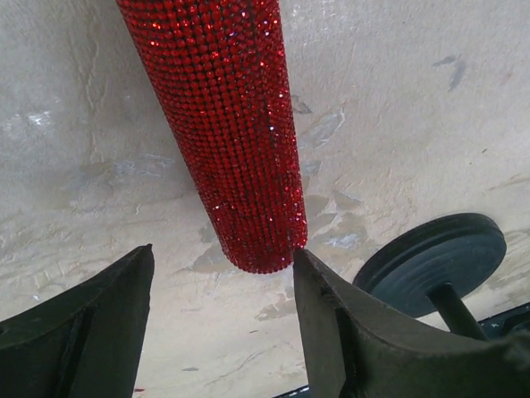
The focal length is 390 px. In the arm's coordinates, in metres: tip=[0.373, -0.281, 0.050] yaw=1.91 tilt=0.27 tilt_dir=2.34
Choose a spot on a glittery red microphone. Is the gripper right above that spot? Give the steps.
Glittery red microphone: pixel (202, 14)
Spot straight below the gripper: (221, 246)
Offset right in the image ≈ -0.003 m
Offset up in the image ≈ 0.088 m
Image right, in the arm's axes = (cos(yaw), sin(yaw)) = (cos(1.91), sin(1.91)) = (-0.333, 0.943)
Image up, in the arm's axes = (-sin(yaw), cos(yaw)) = (-0.943, -0.333)
Move = offset right × image right + offset up × image up = -0.003 × (-0.333, 0.943) + 0.088 × (-0.943, -0.333) = (-0.082, -0.032) m
New position = tip + move = (0.373, -0.281) + (-0.082, -0.032) = (0.291, -0.313) m
Distance to move = √((-0.082)² + (-0.032)²) = 0.088 m
Lined up (within 0.02 m)? 0.088 ≥ 0.02, so no
